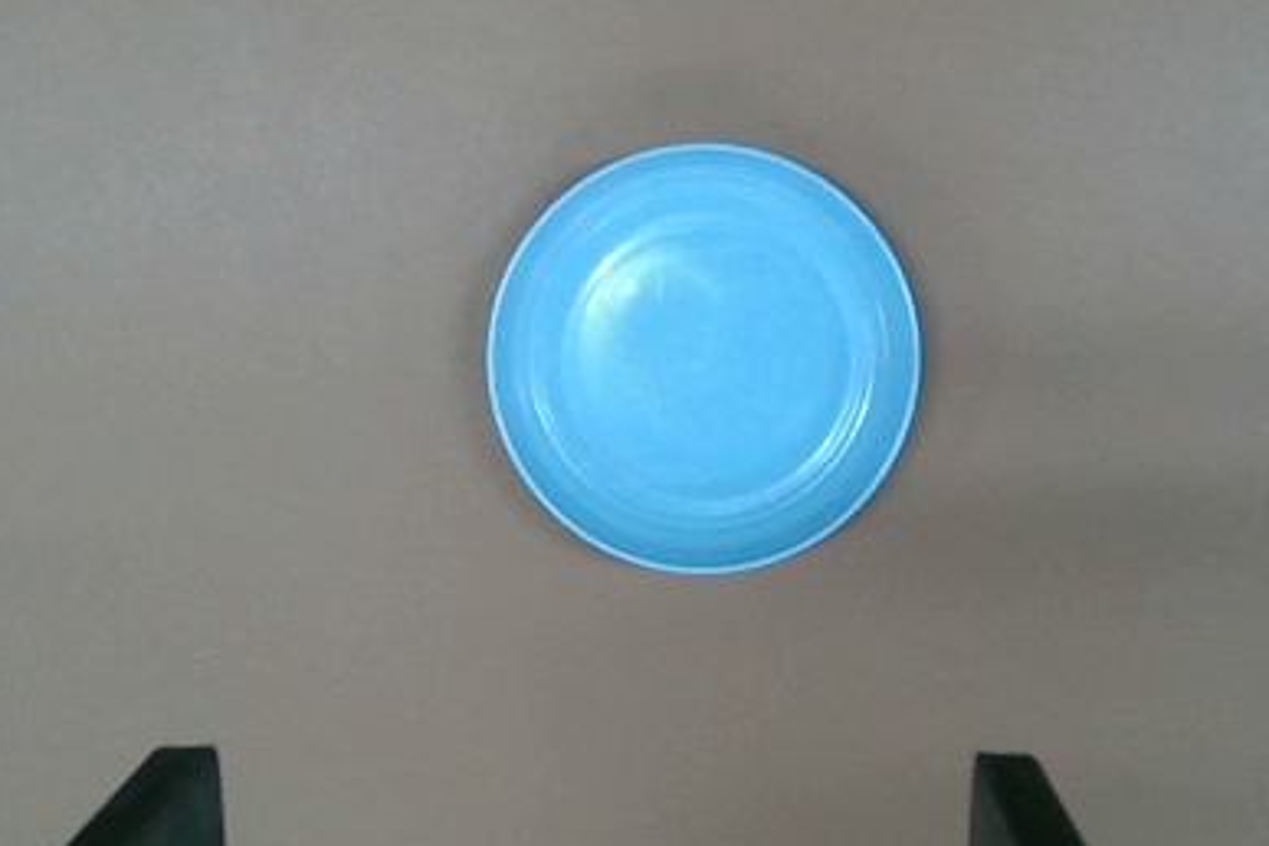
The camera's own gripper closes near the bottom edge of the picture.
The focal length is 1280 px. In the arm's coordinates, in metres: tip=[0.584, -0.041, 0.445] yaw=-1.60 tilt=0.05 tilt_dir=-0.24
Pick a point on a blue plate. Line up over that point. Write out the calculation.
Blue plate: at (706, 329)
Spot straight below the gripper: (648, 434)
Gap right in the picture ≈ 0.029 m
Gap up in the picture ≈ 0.050 m
Picture right, in the arm's axes = (cos(yaw), sin(yaw)) = (cos(-1.60), sin(-1.60)) = (-0.029, -1.000)
Picture up, in the arm's axes = (-sin(yaw), cos(yaw)) = (1.000, -0.029)
Move = gap right × picture right + gap up × picture up = 0.029 × (-0.029, -1.000) + 0.050 × (1.000, -0.029) = (0.049, -0.030) m
Goal = tip + move = (0.584, -0.041) + (0.049, -0.030) = (0.633, -0.071) m
Length of the move = √(0.049² + (-0.030)²) = 0.057 m
Lined up to begin with (within 0.02 m)? 0.057 ≥ 0.02, so no
